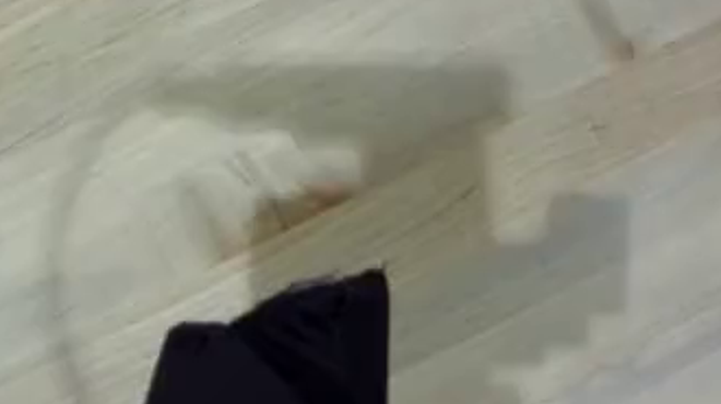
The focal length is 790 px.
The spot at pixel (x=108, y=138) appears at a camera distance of 39.3 cm.
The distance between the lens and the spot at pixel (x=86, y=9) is 39.1 cm.
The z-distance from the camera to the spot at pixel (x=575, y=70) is 40.6 cm.
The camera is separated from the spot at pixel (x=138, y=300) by 39.6 cm.
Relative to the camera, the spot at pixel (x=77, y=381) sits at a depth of 39.6 cm.
